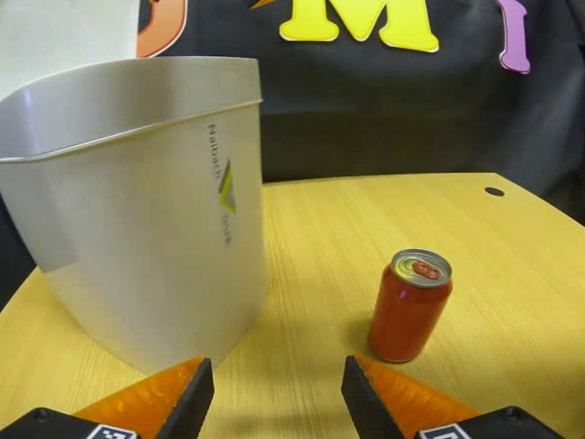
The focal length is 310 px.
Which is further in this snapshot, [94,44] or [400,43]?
[400,43]

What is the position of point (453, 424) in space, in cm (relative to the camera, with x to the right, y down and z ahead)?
(5.1, 7.0, 6.4)

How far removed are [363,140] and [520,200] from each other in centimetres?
41.7

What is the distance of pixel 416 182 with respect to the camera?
25.75 inches

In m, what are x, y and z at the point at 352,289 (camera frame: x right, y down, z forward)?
(0.074, 0.096, 0.357)

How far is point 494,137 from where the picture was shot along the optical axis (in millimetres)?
644

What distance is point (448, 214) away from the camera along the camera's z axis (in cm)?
52.2

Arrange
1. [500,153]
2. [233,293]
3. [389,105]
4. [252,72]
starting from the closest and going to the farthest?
[252,72]
[233,293]
[389,105]
[500,153]

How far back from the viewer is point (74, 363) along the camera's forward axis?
0.23 meters

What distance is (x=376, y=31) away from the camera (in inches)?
18.70

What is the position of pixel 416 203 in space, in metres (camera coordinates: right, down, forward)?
(0.243, -0.038, 0.563)

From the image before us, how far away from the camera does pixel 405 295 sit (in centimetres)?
21.4

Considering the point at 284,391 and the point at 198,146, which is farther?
the point at 284,391

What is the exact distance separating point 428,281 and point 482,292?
0.647ft

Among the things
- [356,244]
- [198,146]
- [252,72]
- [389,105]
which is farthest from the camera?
[389,105]

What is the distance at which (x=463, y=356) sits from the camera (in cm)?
24.7

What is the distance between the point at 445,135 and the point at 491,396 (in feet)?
2.03

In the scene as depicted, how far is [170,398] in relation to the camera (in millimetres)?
93

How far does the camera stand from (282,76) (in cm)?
50.1

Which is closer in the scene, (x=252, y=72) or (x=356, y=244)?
(x=252, y=72)

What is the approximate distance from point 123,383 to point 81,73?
0.954 ft

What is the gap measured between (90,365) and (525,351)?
47.6 centimetres

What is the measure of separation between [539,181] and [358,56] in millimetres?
721
